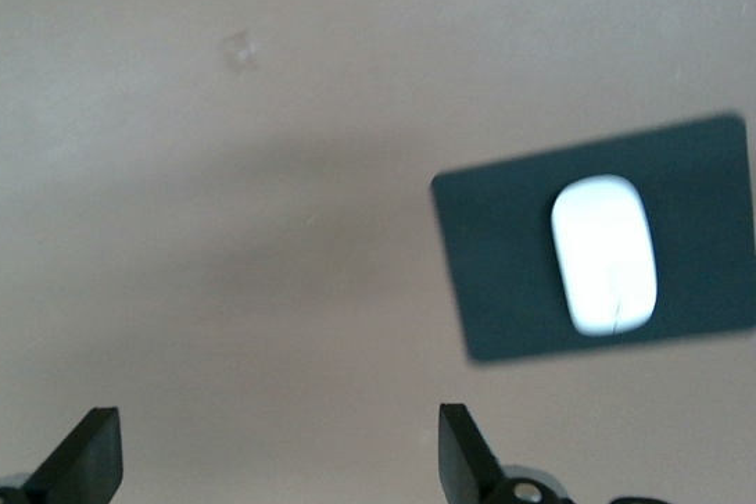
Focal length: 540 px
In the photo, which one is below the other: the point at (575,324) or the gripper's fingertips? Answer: The gripper's fingertips.
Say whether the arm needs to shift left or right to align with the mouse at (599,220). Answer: Right.
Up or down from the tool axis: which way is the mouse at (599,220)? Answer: Up.
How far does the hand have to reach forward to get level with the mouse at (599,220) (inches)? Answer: 8.2 inches.
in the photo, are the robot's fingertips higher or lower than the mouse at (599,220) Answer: Lower.
